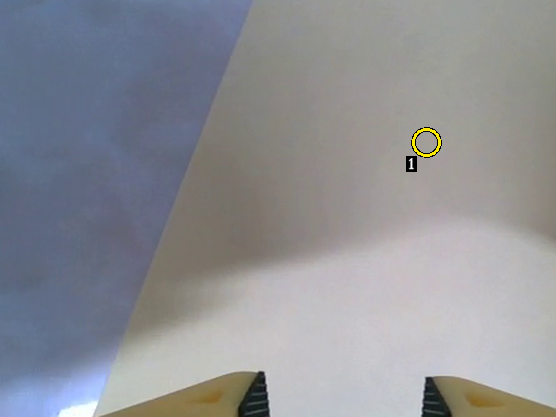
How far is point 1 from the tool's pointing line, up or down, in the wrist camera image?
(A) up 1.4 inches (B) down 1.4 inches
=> A
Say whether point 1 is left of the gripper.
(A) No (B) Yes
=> A
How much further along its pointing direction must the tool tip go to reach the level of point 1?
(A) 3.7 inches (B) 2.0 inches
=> B
